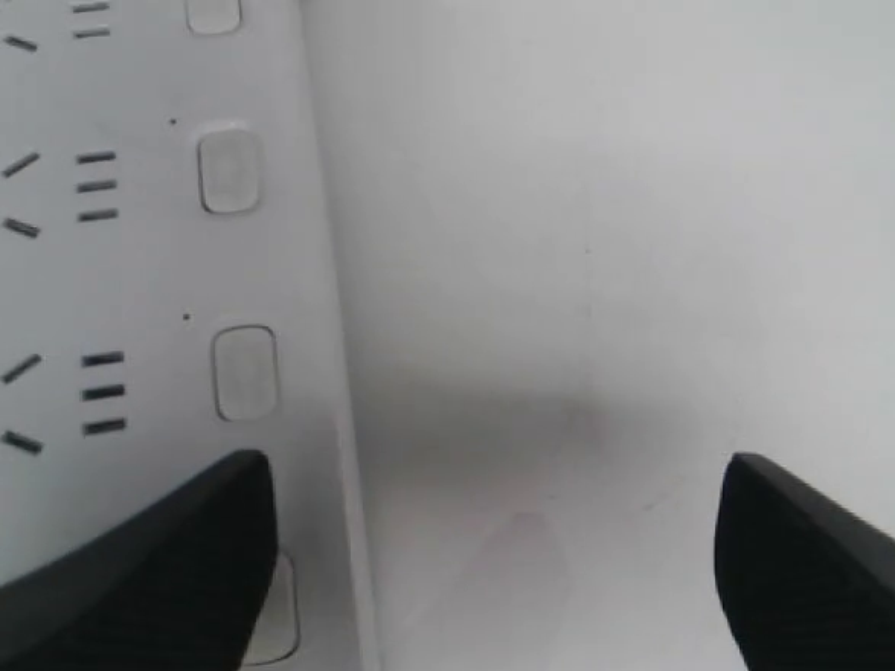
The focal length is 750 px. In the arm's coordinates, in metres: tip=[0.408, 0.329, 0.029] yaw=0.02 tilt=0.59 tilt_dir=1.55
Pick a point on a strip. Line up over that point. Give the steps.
Strip: pixel (154, 275)
Spot straight below the gripper: (482, 532)
Error right in the picture ≈ -0.065 m
Error up in the picture ≈ 0.048 m
Picture right, in the arm's axes = (cos(yaw), sin(yaw)) = (cos(0.02), sin(0.02)) = (1.000, 0.020)
Picture up, in the arm's axes = (-sin(yaw), cos(yaw)) = (-0.020, 1.000)
Move = error right × picture right + error up × picture up = -0.065 × (1.000, 0.020) + 0.048 × (-0.020, 1.000) = (-0.066, 0.047) m
New position = tip + move = (0.408, 0.329) + (-0.066, 0.047) = (0.342, 0.376) m
Distance to move = √((-0.066)² + 0.047²) = 0.081 m
Lined up already (within 0.02 m)? 0.081 ≥ 0.02, so no
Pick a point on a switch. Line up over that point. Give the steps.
Switch: pixel (282, 612)
Spot straight below the gripper: (482, 532)
Error right in the picture ≈ -0.036 m
Error up in the picture ≈ -0.012 m
Picture right, in the arm's axes = (cos(yaw), sin(yaw)) = (cos(0.02), sin(0.02)) = (1.000, 0.020)
Picture up, in the arm's axes = (-sin(yaw), cos(yaw)) = (-0.020, 1.000)
Move = error right × picture right + error up × picture up = -0.036 × (1.000, 0.020) + (-0.012) × (-0.020, 1.000) = (-0.036, -0.013) m
New position = tip + move = (0.408, 0.329) + (-0.036, -0.013) = (0.372, 0.316) m
Distance to move = √((-0.036)² + (-0.013)²) = 0.038 m
Lined up already (within 0.02 m)? 0.038 ≥ 0.02, so no
